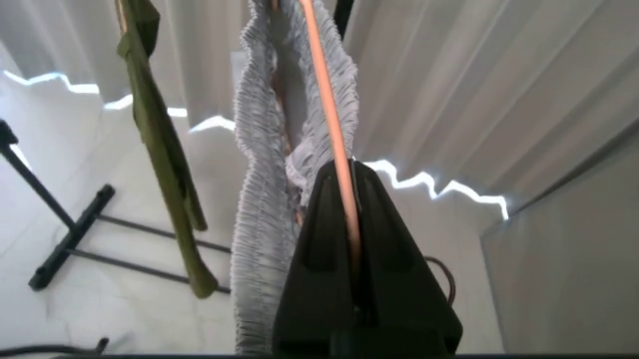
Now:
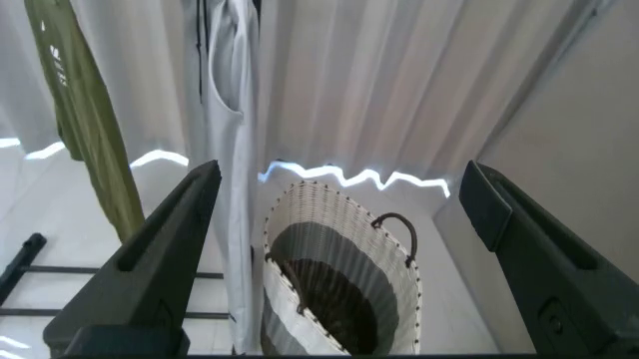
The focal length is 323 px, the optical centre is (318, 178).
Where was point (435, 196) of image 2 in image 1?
[490, 214]
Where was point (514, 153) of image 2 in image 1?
[595, 201]
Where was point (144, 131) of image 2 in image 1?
[207, 98]
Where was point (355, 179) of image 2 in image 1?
[408, 182]
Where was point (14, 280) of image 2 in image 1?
[87, 225]
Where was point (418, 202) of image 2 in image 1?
[469, 218]
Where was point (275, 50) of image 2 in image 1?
[350, 42]
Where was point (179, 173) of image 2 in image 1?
[236, 144]
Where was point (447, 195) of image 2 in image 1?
[505, 216]
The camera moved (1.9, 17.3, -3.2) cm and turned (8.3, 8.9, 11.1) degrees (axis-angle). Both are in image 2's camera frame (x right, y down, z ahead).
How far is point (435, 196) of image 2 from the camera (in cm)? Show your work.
Match in image 1: (490, 214)
Lens distortion: small
Without the rotation = (490, 214) rotated by (-8.3, -8.9, -11.1) degrees = (441, 230)
Disparity in y = 230 - 196 = 34 px
Pixels from centre = 230 - 178 = 52 px
Depth = (focal length * move down - pixels from centre * move ahead) / disparity = (323 * 17.3 - 52 * (-3.2)) / 34 = (5587.9 - (-166.4)) / 34 = 5754.3 / 34 = 169.2 cm
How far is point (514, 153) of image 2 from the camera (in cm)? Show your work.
Match in image 1: (595, 201)
Lens distortion: small
Without the rotation = (595, 201) rotated by (-8.3, -8.9, -11.1) degrees = (523, 199)
Disparity in y = 199 - 153 = 46 px
Pixels from centre = 199 - 178 = 21 px
Depth = (focal length * move down - pixels from centre * move ahead) / disparity = (323 * 17.3 - 21 * (-3.2)) / 46 = (5587.9 - (-67.2)) / 46 = 5655.1 / 46 = 122.9 cm
